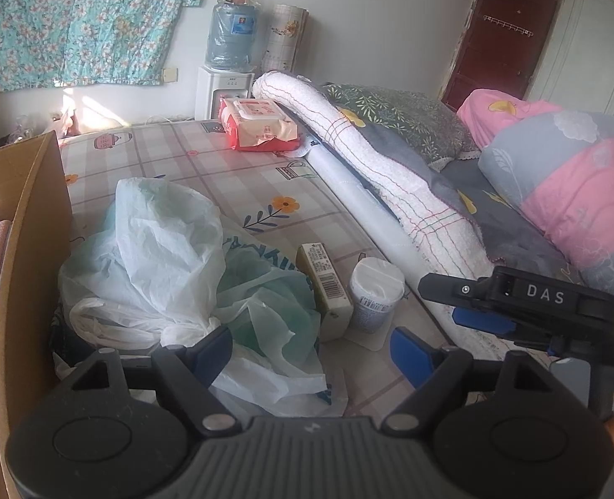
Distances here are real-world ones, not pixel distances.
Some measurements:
**I'd like to know the distance between pixel (x=56, y=282) and pixel (x=113, y=307).**
11.4cm.

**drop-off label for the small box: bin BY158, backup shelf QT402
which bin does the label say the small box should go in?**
bin BY158

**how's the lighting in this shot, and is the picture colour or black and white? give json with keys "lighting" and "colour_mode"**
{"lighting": "soft indoor light with a bright patch on the back wall", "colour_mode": "colour"}

**Going by depth from the camera, is the small carton near (x=325, y=291) the nearer one relative to pixel (x=215, y=60)?**
Yes.

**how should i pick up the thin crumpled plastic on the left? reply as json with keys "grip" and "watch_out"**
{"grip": "pinch a bunched-up fold and lift slowly", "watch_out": "it's thin and could tear or snag"}

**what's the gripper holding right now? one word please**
nothing

**If you measured from the camera, how much farther would the checked flower-print mat near (x=208, y=170) be than the white cup near (x=375, y=296)?**
20.0cm.

**How far off is pixel (x=264, y=241) from whoever took this picture?**
35.6cm.

